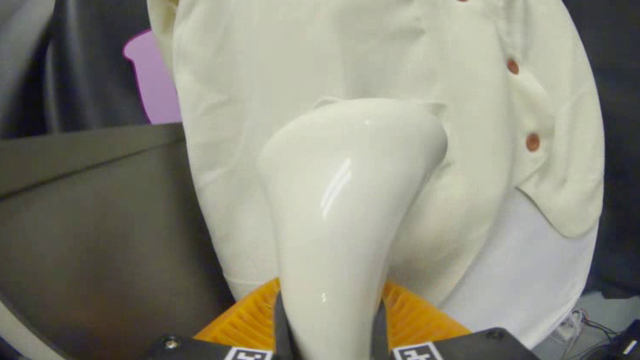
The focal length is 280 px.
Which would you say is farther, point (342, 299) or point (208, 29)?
point (208, 29)

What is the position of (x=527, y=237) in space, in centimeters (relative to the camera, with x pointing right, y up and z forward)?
(19.9, -6.9, 21.5)

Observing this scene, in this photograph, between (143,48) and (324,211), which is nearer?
(324,211)

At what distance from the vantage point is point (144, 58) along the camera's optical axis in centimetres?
45.4

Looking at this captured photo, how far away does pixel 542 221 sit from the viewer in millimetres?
217

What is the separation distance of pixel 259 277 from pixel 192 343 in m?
0.11

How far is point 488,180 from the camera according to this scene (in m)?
0.19

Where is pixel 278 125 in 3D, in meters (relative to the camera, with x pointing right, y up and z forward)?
(-0.025, 0.037, 0.167)

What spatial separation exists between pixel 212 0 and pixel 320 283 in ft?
0.69

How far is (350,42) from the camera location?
0.546ft

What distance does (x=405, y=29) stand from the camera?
0.17 metres

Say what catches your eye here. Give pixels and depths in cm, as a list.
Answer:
- garment steamer [340,219]: 10.7 cm
- shirt [337,30]: 16.3 cm

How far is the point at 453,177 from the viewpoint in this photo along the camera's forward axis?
0.19 m

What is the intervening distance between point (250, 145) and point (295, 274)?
9.7 cm

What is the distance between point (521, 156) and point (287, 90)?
0.21 m

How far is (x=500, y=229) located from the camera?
0.21 metres

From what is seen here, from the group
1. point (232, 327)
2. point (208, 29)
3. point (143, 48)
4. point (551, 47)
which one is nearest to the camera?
point (232, 327)

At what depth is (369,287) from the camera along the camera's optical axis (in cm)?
10.3
